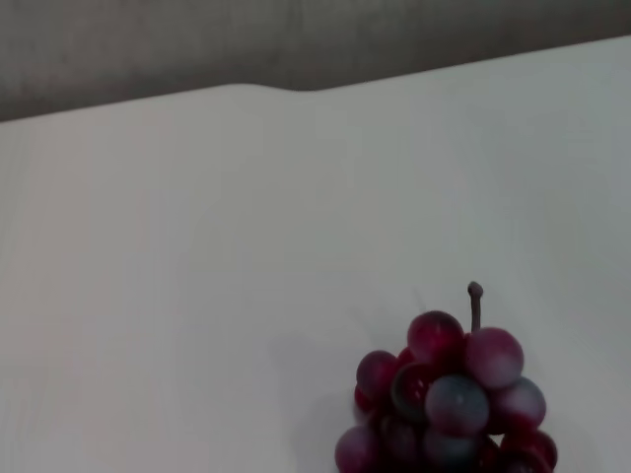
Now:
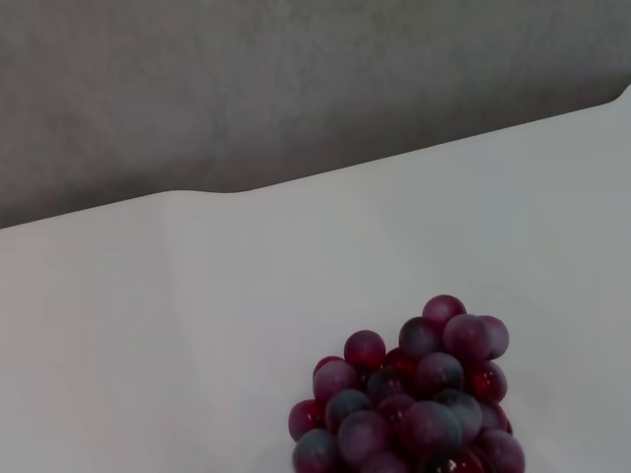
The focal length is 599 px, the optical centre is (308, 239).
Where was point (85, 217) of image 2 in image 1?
[153, 105]
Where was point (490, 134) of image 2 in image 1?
[581, 46]
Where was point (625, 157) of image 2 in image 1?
out of view
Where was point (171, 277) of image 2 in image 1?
[240, 176]
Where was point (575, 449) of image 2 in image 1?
out of view
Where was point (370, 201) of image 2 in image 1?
[446, 111]
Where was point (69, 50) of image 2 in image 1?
out of view
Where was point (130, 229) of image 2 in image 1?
[199, 122]
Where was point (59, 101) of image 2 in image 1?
out of view
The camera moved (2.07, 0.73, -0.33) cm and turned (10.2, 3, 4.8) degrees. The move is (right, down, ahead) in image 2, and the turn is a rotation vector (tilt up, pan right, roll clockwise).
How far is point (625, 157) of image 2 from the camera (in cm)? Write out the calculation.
Match in image 1: out of view, so can't triangulate
Depth by eye ~ 40.5 cm
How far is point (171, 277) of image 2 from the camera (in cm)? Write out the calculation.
Match in image 1: (240, 176)
Lens distortion: small
Corrected for the turn = (240, 176) rotated by (-10.2, -3, -4.8) degrees = (208, 290)
Parallax in x = 208 - 171 = 37 px
Pixels from centre = 208 - 308 = -100 px
Depth = (focal length * move right - pixels from centre * move ahead) / parallax = (599 * 2.07 - (-100) * (-0.33)) / 37 = (1239.93 - 33) / 37 = 1206.93 / 37 = 32.6 cm
